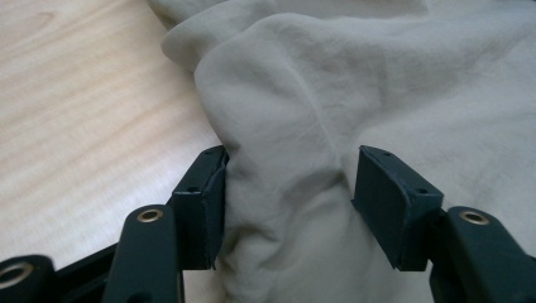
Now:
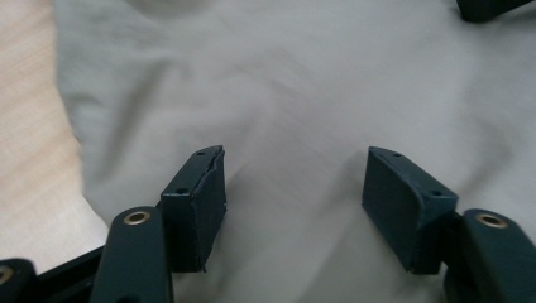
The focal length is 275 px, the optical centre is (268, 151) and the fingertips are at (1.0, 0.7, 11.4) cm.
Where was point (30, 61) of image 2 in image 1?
[106, 46]
